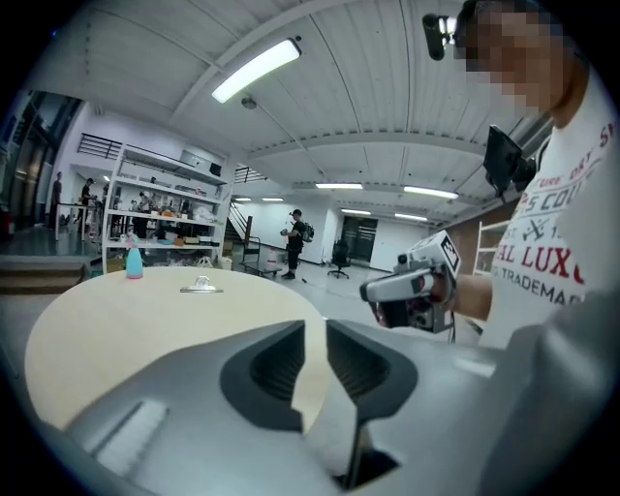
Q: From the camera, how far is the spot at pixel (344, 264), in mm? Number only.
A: 4398
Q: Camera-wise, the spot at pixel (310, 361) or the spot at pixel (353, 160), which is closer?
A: spot at pixel (310, 361)
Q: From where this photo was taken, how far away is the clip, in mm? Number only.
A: 517
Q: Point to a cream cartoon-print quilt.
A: not in frame
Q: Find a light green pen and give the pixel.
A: not in this picture
